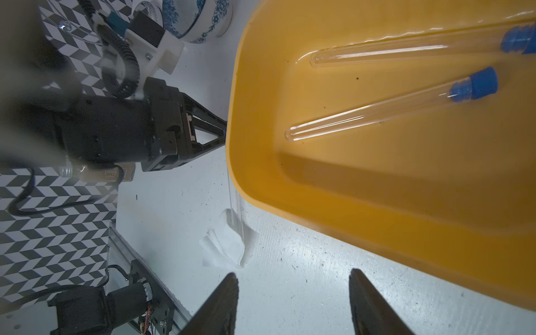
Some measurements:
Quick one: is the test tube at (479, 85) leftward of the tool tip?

No

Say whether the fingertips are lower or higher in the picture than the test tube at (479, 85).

Lower

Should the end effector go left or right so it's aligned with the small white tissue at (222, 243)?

Left

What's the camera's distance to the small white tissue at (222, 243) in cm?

27.2 centimeters

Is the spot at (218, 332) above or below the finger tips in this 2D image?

Below

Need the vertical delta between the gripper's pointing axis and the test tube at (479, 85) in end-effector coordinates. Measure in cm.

Up 8.2 centimeters

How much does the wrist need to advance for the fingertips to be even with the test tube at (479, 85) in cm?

7.3 centimeters

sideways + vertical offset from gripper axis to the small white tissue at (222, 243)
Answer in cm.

Left 8.6 centimeters, down 11.8 centimeters

